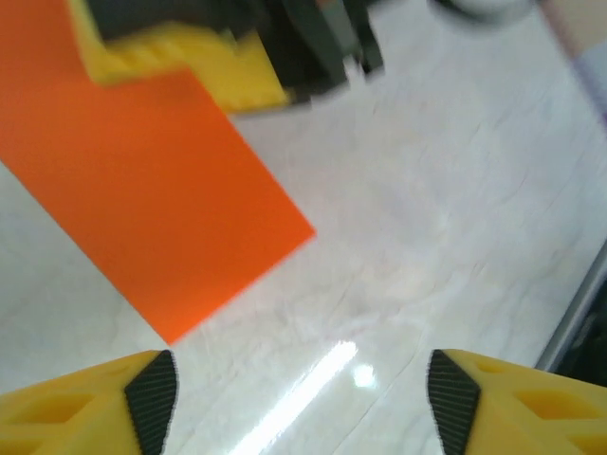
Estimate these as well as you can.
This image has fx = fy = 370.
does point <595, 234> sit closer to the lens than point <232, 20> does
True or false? false
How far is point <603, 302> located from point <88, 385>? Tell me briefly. roughly 436mm
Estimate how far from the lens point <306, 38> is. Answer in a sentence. The camera is 118mm from point <306, 38>.
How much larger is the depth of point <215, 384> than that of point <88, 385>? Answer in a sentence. The gap is 123mm.
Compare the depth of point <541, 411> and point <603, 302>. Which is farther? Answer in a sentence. Point <603, 302> is the more distant one.
